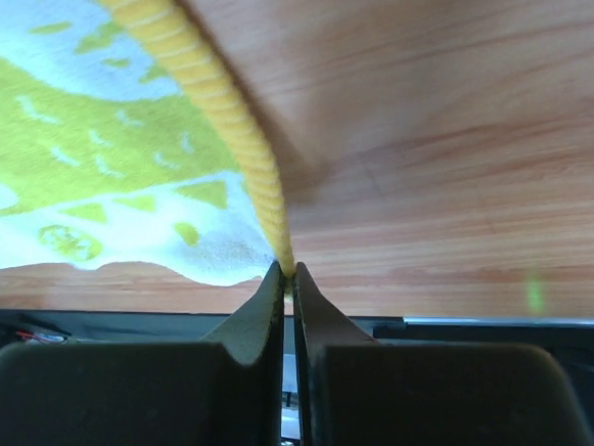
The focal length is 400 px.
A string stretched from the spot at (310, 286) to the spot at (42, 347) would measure 8.6 centimeters.
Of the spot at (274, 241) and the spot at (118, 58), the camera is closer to the spot at (118, 58).
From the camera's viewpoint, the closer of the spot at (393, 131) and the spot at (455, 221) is the spot at (393, 131).
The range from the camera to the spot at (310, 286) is 11.6 centimeters.
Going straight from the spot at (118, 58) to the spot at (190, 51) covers 1.9 centimeters.
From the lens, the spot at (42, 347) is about 3.4 centimeters away.
